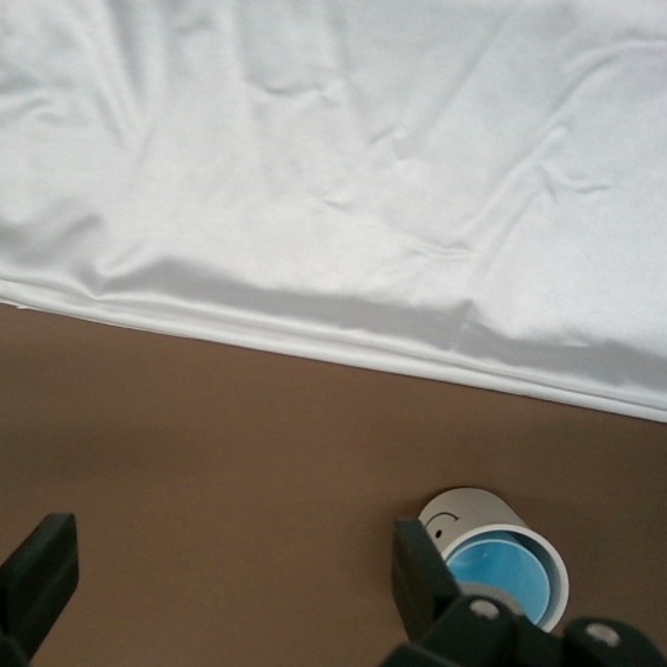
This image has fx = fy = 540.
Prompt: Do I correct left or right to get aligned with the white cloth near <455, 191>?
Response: Right.

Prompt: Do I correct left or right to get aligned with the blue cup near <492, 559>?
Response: Right.

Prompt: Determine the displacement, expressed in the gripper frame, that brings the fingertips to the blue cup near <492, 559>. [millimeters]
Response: Right 166 millimeters, down 109 millimeters, forward 201 millimeters.

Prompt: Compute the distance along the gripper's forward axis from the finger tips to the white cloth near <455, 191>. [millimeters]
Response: 280 millimeters.

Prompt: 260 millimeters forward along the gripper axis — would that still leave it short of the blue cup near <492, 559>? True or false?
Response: False.

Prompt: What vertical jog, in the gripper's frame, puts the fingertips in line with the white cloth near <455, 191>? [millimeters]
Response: Up 157 millimeters.

